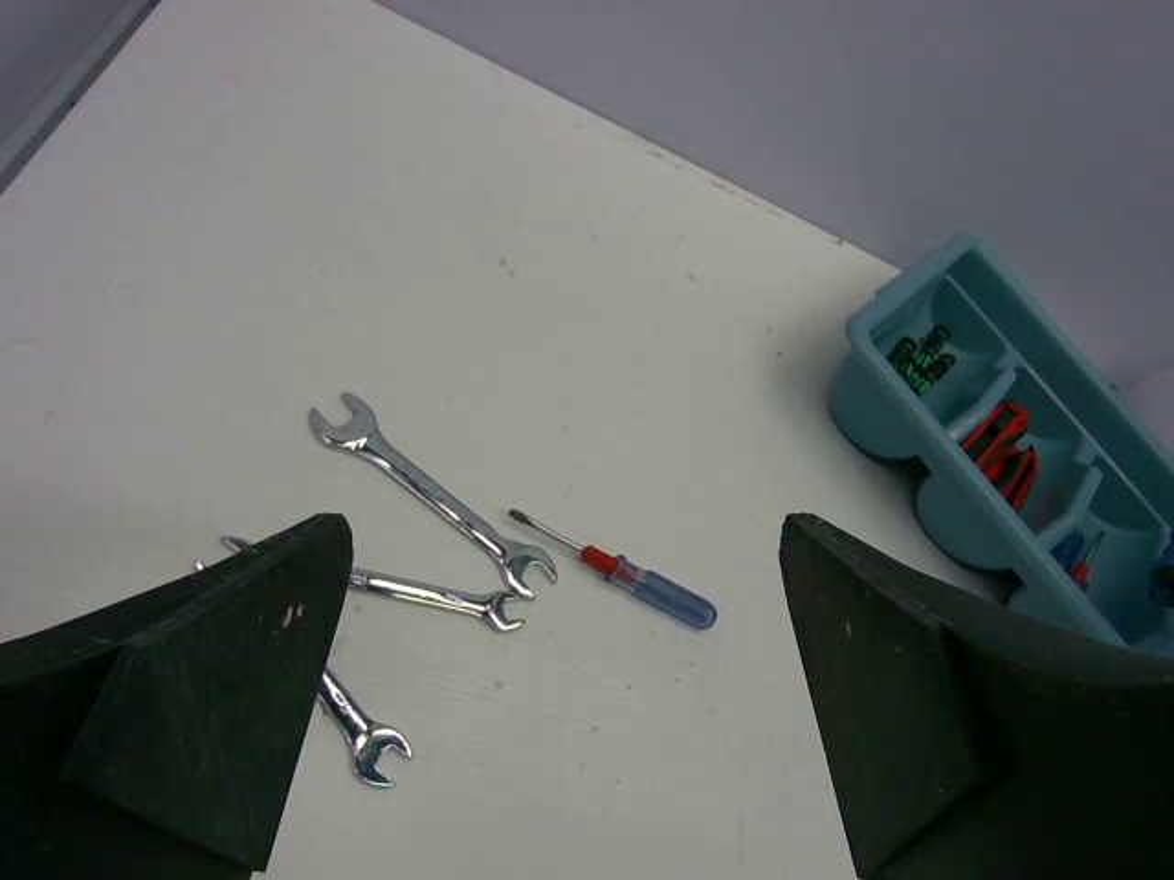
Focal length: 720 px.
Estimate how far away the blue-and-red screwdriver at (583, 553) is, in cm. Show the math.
Real size ≈ 15.6 cm
Opposite edges: (509, 514), (714, 621)
Size in the image = √((714 - 509)² + (621 - 514)²) = 231 px
Depth = focal length · real size / size in the image = 720 · 15.6 / 231 = 48.6 cm
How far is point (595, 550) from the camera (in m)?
0.468
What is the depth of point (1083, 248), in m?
0.763
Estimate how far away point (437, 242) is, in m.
0.539
